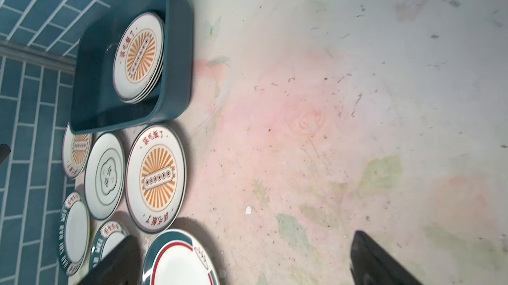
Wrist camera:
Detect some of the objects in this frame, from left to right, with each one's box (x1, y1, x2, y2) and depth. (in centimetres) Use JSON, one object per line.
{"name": "white plate", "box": [58, 192, 90, 276], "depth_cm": 59.9}
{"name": "white plate", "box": [62, 123, 93, 179], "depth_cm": 65.6}
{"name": "white plate", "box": [84, 133, 126, 220], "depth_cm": 55.9}
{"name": "white plate", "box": [90, 220, 129, 270], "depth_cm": 49.4}
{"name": "white plate", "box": [113, 12, 163, 100], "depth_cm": 49.2}
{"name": "white plate", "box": [125, 124, 186, 234], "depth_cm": 44.9}

